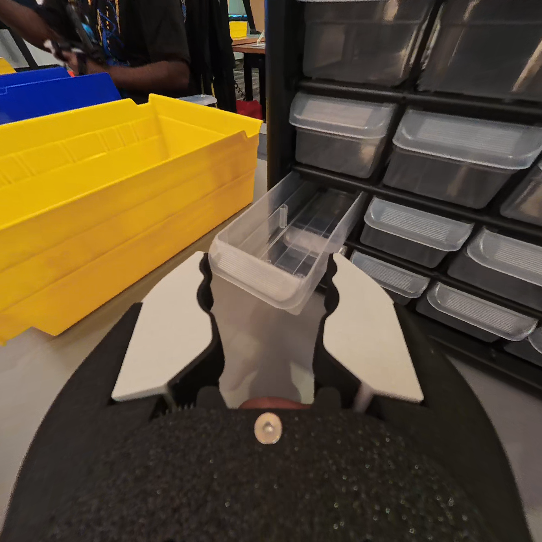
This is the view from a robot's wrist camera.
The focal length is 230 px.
The distance between the lens and the spot at pixel (167,92) is 845 millimeters.
The camera is separated from the spot at pixel (515,367) by 159 millimeters.
Of the pair the spot at pixel (538,3) and the spot at pixel (411,211), the one farther out is the spot at pixel (411,211).
Between the spot at pixel (515,367) and the spot at pixel (479,111), the distance is 170 millimeters.
Comparing the spot at pixel (479,111) with the spot at pixel (296,234), the nearer to the camera is the spot at pixel (479,111).
The distance between the lens and the spot at pixel (425,28) is 92 millimeters.
distance from the spot at pixel (411,211) to the spot at pixel (425,28) is roughly 80 millimeters
